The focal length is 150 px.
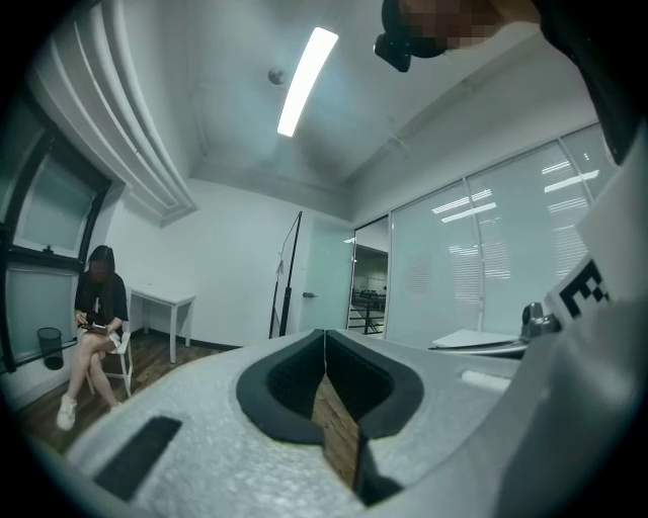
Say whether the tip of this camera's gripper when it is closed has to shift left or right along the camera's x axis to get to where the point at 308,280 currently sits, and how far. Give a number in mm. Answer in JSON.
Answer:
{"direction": "left", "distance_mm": 264}

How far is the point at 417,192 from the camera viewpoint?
6.127ft

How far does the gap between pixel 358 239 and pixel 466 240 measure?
199.2 centimetres

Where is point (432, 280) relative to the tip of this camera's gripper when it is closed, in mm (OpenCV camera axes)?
(1202, 218, 1374)

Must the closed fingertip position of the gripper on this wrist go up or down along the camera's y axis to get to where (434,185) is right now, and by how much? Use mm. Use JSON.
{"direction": "up", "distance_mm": 979}

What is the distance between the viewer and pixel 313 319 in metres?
2.424

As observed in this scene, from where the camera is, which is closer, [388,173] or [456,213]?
[456,213]

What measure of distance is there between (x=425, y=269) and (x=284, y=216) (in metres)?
2.232

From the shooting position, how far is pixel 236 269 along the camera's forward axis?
2.093 m

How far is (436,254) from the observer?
4.921 ft

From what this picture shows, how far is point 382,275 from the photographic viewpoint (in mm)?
3322

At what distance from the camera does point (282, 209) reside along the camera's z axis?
2.507 meters

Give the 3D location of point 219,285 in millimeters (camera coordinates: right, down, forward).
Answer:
(-1527, 430, 1964)

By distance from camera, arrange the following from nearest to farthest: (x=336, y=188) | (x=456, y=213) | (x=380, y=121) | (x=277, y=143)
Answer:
(x=456, y=213) → (x=380, y=121) → (x=277, y=143) → (x=336, y=188)

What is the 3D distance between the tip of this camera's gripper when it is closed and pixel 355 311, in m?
3.089

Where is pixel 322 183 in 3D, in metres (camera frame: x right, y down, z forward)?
(-0.029, -1.499, 2.967)

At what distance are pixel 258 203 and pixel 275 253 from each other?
2.920ft

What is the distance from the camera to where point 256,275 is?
7.203 feet

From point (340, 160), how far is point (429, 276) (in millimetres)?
2504

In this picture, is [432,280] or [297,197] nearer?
[432,280]

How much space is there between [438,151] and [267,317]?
3481 millimetres

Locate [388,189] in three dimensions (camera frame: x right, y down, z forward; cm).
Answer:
(109.0, -113.4, 236.3)

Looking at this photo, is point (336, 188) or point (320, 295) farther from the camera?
point (336, 188)

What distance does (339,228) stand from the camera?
2885 millimetres

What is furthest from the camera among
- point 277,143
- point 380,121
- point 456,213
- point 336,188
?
point 336,188

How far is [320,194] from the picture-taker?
291.9cm

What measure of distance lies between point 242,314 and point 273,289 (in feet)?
1.966
